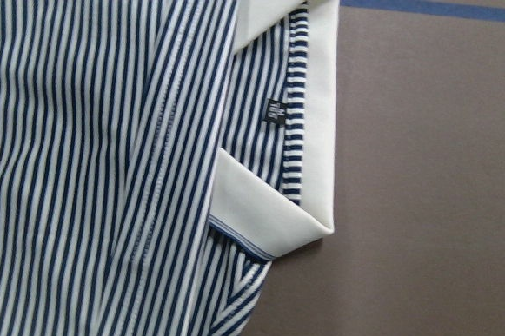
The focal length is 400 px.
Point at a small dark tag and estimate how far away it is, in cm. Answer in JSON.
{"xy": [275, 112], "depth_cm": 24.7}
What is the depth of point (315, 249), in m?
0.241
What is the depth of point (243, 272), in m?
0.228
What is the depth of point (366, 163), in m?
0.250
